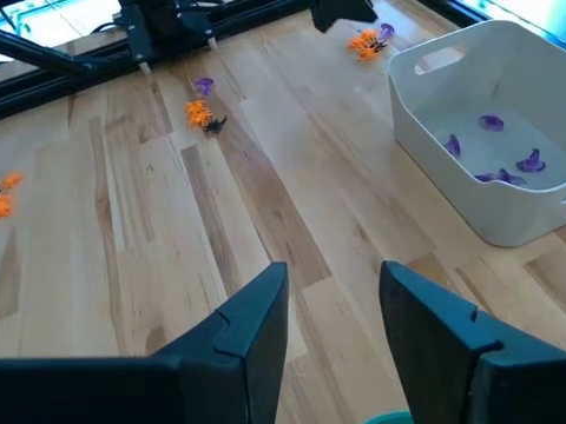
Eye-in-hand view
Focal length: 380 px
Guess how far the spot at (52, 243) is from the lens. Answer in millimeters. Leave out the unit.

401

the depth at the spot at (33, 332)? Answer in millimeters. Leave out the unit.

341

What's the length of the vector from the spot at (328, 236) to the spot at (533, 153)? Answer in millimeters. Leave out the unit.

210

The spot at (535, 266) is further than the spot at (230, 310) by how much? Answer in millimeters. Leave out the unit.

213

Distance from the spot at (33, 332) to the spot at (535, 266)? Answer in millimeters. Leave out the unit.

422

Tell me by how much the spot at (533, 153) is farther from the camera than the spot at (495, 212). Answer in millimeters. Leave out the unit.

72

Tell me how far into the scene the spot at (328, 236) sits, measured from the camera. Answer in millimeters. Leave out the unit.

343

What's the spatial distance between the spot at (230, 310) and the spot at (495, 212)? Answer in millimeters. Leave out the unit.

262

